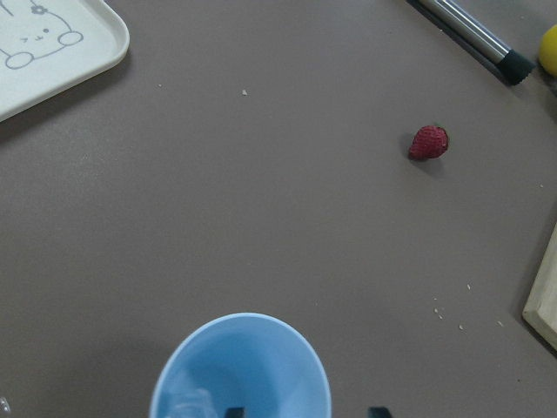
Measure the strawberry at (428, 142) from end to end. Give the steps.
True span: about 2.9 cm
Endpoints: (428, 125), (428, 158)
Span in the image = 158 - 125 = 33 px
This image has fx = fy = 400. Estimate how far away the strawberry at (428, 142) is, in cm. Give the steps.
Depth = focal length * true span / span in the image = 400 * 2.9 / 33 = 35.2 cm
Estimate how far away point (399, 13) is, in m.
0.477
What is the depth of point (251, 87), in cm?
35.0
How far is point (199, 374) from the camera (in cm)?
23.3
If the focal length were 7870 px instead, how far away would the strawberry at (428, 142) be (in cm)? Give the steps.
Depth = focal length * true span / span in the image = 7870 * 2.9 / 33 = 691.6 cm
